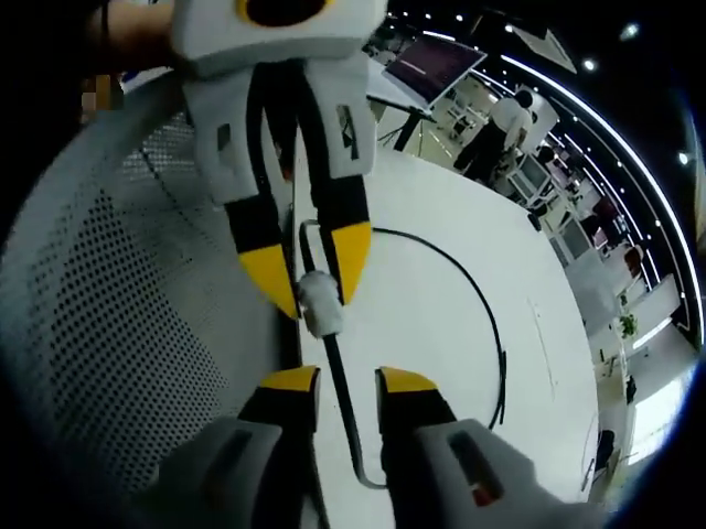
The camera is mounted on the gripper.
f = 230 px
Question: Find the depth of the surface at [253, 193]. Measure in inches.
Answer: 3.4 inches from the camera.

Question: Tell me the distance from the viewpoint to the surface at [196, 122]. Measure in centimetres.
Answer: That's 6.4 centimetres.

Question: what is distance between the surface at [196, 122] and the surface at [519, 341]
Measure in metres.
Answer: I'd say 0.565 metres.

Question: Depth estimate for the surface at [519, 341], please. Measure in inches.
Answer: Roughly 15.1 inches.

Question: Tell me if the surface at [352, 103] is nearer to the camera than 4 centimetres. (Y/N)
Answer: N

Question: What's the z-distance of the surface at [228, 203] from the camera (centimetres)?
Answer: Estimated at 8.5 centimetres.

